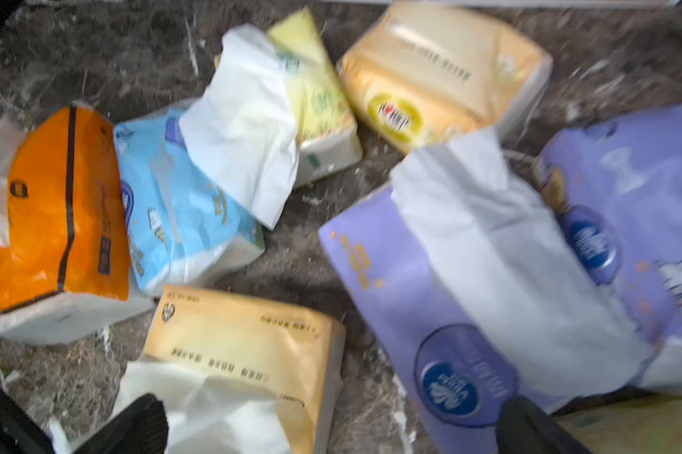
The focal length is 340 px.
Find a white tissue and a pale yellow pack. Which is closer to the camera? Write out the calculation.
White tissue: pixel (503, 261), depth ≈ 15.1 cm
Pale yellow pack: pixel (443, 73), depth ≈ 22.6 cm
Depths: 15.1 < 22.6
Closer to the camera: white tissue
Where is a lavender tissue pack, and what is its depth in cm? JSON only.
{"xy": [677, 198], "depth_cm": 16.9}
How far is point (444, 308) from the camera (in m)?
0.163
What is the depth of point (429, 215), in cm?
17.0
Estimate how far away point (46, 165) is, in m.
0.240
